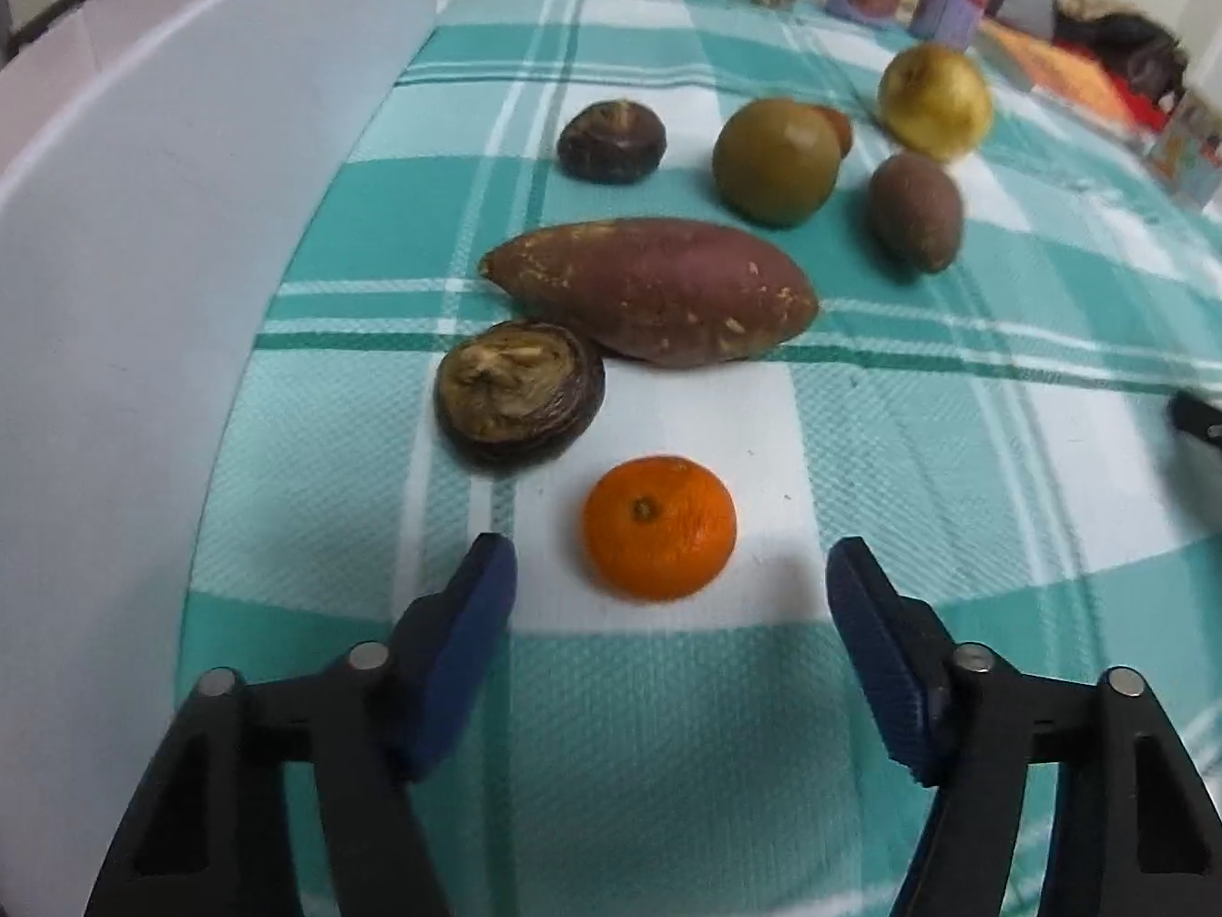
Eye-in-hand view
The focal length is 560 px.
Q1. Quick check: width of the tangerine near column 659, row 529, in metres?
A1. 0.034m

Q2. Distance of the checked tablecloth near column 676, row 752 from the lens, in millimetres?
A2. 104mm

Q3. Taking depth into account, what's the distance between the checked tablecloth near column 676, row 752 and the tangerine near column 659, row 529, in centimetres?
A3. 5.0cm

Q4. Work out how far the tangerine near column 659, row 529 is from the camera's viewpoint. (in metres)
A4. 0.110m

